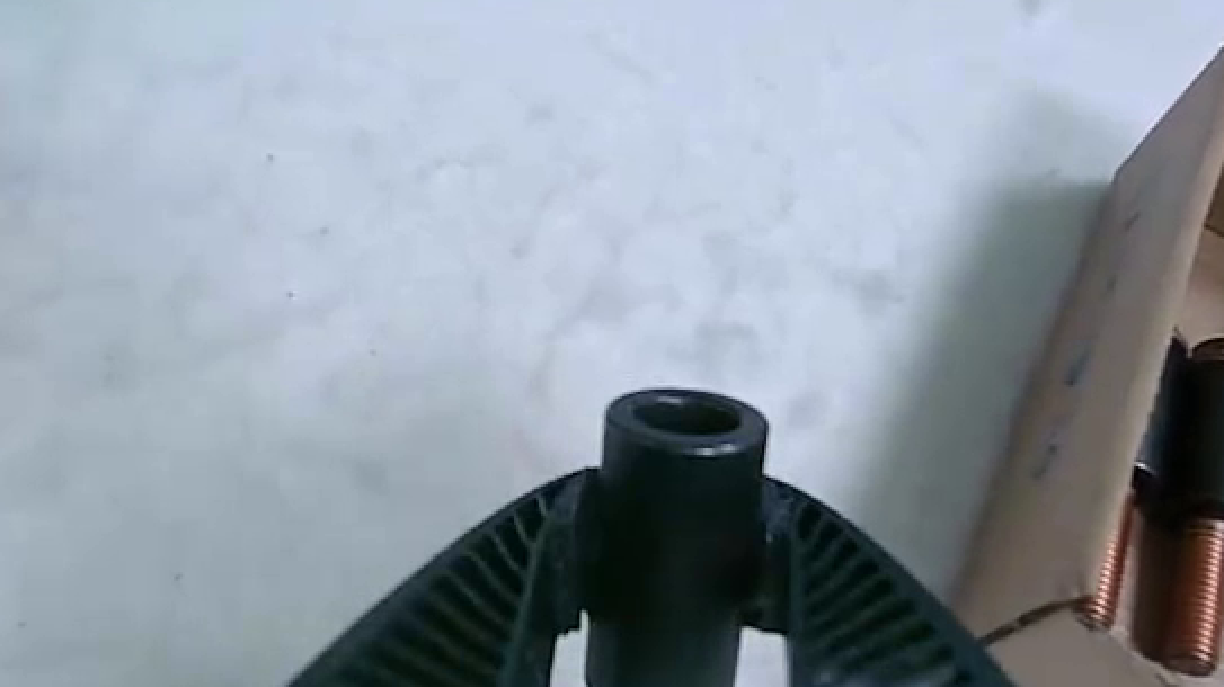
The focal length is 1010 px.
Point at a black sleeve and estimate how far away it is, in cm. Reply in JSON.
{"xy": [677, 550], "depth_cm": 12.0}
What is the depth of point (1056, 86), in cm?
28.4
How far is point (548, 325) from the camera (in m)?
0.21
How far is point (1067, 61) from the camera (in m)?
0.29
